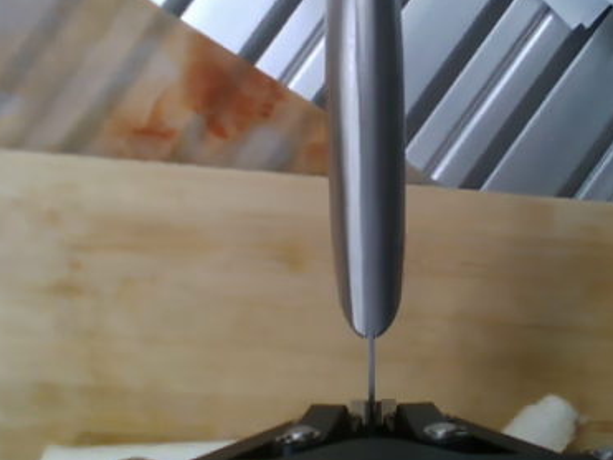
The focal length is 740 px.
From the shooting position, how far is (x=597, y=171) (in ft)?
1.12

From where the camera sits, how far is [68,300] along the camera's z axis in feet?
1.11

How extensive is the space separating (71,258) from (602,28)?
0.26 metres

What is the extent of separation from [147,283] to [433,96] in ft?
0.51

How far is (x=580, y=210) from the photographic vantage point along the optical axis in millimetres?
323

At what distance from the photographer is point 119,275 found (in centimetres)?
33.6

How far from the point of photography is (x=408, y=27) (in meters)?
0.34

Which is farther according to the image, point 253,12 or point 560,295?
point 253,12

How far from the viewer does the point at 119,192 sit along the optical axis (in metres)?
0.33

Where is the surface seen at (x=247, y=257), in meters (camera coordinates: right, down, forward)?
(-0.026, 0.012, 0.332)

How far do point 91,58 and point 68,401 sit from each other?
152 mm

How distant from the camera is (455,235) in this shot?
0.33m

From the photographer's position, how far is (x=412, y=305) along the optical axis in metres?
0.33

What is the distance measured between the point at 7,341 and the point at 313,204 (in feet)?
0.47

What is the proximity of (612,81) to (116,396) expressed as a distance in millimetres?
266

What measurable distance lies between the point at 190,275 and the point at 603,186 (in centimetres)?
19.5

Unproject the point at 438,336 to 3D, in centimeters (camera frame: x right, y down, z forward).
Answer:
(5.9, 4.7, 32.9)

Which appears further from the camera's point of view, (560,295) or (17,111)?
(17,111)

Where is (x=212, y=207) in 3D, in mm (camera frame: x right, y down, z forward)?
(-41, -10, 332)

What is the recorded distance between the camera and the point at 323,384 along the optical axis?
333 millimetres
